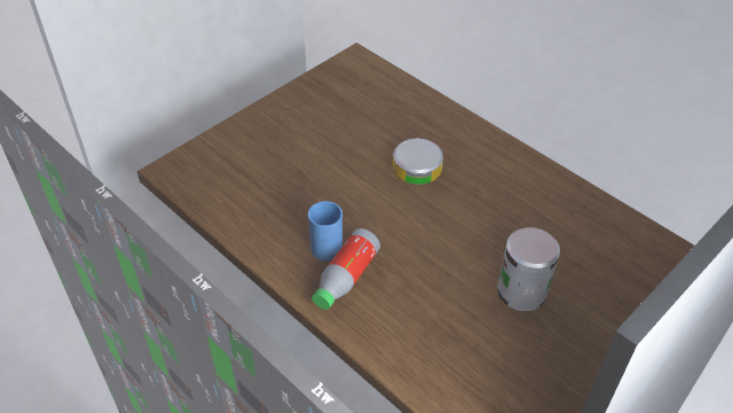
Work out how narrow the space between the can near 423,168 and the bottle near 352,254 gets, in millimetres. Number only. 160
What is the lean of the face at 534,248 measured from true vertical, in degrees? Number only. 90
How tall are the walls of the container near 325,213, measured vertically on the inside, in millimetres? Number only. 76
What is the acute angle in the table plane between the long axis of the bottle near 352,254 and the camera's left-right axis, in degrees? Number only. 61
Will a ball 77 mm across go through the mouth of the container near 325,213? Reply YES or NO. NO
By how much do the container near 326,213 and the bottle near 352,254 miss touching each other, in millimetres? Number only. 6
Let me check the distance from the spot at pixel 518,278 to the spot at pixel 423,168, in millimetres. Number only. 289
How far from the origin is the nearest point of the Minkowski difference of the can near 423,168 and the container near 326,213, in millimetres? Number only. 168
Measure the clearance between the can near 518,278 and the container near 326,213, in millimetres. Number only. 244
